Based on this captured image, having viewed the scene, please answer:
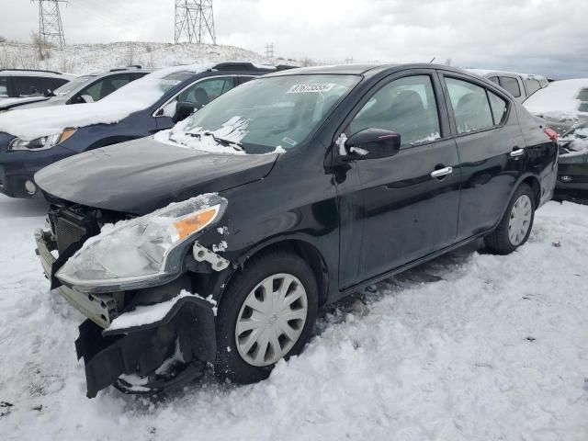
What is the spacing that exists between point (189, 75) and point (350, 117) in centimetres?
417

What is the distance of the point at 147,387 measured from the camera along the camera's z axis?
2.09m

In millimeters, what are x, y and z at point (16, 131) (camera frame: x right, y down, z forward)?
(-2942, -939, 4836)

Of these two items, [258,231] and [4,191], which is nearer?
[258,231]

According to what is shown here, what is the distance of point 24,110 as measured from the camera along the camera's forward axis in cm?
557

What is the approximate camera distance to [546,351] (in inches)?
107

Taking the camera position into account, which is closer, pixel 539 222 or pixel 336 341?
pixel 336 341

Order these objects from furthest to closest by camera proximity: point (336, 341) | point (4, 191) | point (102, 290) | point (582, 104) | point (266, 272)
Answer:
point (582, 104) → point (4, 191) → point (336, 341) → point (266, 272) → point (102, 290)

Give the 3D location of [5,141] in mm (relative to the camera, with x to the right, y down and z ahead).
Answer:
(-3012, -831, 4777)

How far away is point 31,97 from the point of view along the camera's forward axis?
357 inches

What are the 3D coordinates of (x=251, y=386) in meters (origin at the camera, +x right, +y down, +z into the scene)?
(-0.22, 0.86, 2.37)

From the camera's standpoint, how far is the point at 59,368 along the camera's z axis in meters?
2.49

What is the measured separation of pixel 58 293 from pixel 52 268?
45 cm

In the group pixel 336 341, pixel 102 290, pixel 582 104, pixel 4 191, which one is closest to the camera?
pixel 102 290

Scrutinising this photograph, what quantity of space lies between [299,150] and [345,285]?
0.86 meters

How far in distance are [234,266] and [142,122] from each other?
391 cm

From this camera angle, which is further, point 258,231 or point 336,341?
point 336,341

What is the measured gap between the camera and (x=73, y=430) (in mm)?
2074

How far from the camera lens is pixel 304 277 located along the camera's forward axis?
2.47m

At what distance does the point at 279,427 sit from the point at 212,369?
1.72 ft

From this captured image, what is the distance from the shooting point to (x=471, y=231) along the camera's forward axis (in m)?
3.65

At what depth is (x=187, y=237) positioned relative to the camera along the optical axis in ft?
6.52

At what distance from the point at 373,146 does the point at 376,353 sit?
3.90 feet
